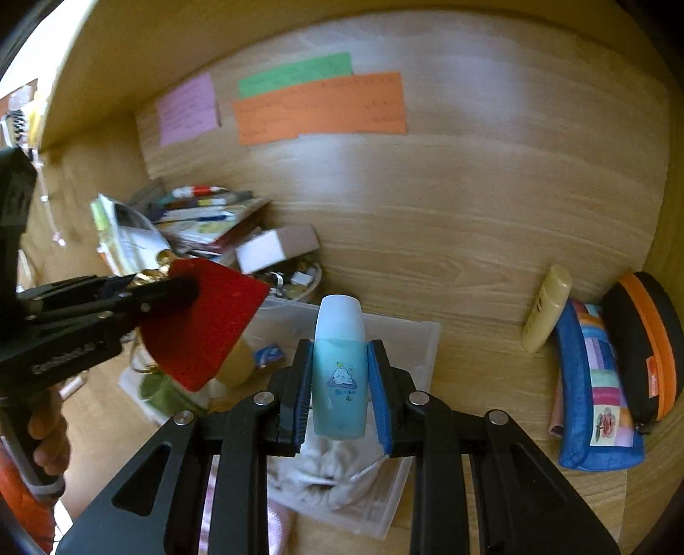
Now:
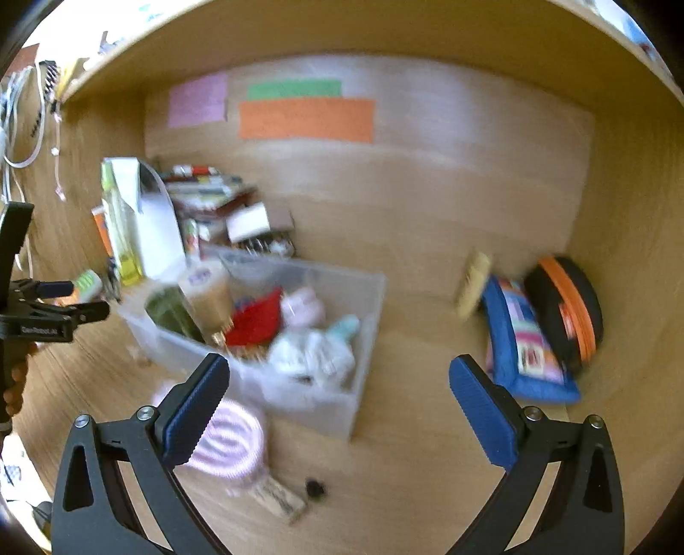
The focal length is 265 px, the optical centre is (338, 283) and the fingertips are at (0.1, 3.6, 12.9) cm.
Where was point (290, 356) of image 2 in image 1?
[309, 465]
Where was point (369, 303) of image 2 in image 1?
[419, 354]
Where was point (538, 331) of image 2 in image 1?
[617, 382]
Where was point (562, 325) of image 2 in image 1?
[646, 382]
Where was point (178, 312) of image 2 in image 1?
[178, 394]
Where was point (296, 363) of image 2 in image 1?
[317, 471]
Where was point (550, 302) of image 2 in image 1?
[634, 347]
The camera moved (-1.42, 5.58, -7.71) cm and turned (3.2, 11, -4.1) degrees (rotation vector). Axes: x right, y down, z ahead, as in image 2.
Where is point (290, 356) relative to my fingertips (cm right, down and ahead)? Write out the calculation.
In image 1: (309, 465)
Lens distortion: too large to triangulate
Depth ~ 20.5 cm
Right of the camera ~ -3.9 cm
Down from the camera ~ 5.9 cm
Offset = (right, down, depth) - fingertips = (-3.9, 5.9, 20.5) - (0.1, 3.6, 12.9) = (-4.0, 2.3, 7.6) cm
Between the fingers? no
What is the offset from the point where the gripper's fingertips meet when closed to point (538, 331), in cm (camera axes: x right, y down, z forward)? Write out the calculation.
In image 1: (617, 382)
Lens distortion: too large to triangulate
Depth ~ 23.1 cm
Right of the camera ~ 22.6 cm
Down from the camera ~ 5.4 cm
Offset = (right, down, depth) - fingertips = (22.6, 5.4, 23.1) - (0.1, 3.6, 12.9) = (22.5, 1.8, 10.2) cm
Between the fingers? no
